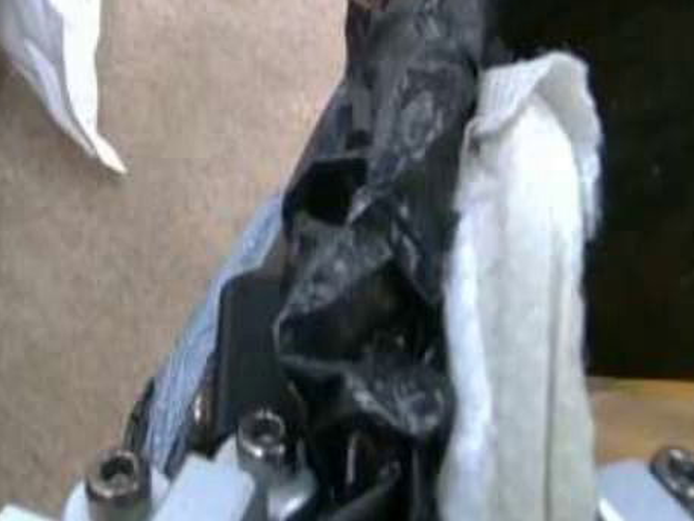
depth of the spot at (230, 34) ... 92.2 cm
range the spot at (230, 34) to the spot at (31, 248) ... 37.6 cm
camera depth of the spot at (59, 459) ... 54.3 cm
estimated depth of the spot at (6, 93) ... 72.1 cm
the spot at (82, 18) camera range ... 65.1 cm
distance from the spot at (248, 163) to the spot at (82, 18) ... 21.8 cm
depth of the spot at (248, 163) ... 80.7 cm
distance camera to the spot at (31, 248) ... 63.4 cm
